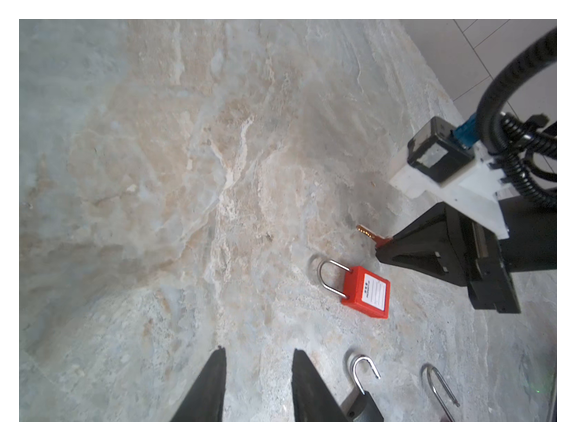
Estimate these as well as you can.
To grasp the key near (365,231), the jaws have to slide right.
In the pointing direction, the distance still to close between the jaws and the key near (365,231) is nineteen centimetres.
